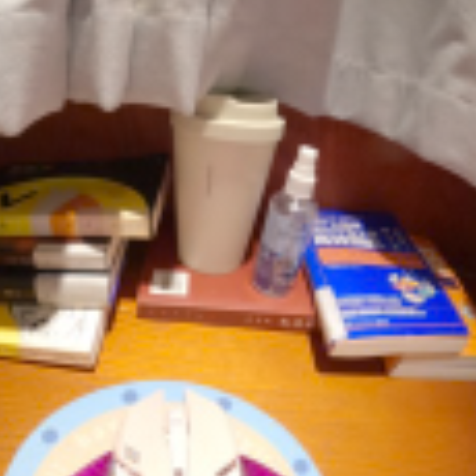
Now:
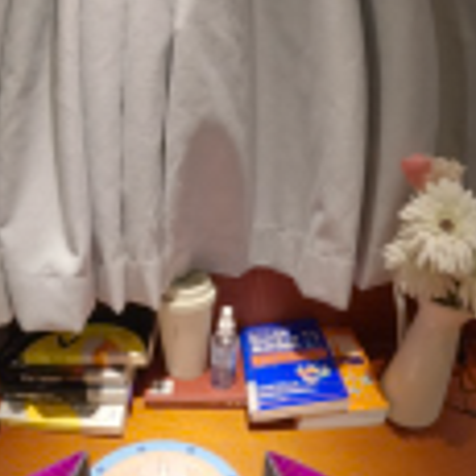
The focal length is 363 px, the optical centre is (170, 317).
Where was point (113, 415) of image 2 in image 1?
[81, 330]
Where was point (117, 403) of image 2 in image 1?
[90, 307]
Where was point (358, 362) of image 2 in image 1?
[452, 285]
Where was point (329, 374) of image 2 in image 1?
[434, 294]
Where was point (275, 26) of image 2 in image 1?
out of view
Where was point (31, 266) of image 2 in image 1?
out of view
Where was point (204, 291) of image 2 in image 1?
[268, 115]
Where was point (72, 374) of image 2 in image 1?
[15, 252]
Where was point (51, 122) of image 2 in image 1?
out of view
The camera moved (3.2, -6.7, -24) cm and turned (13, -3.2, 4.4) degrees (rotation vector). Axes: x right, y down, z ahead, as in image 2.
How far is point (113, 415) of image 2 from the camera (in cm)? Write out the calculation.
In image 1: (81, 330)
Lens distortion: small
With the camera's turn undone = (81, 330) rotated by (-13, 3.2, -4.4) degrees = (104, 420)
Parallax in x = 104 − 113 = -9 px, too small to triangulate
Depth by eye ≈ 51.2 cm
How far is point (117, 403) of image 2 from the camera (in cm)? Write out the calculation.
In image 1: (90, 307)
Lens distortion: small
With the camera's turn undone = (90, 307) rotated by (-13, 3.2, -4.4) degrees = (112, 395)
Parallax in y = 395 − 403 = -8 px, too small to triangulate
Depth by eye ≈ 52.4 cm
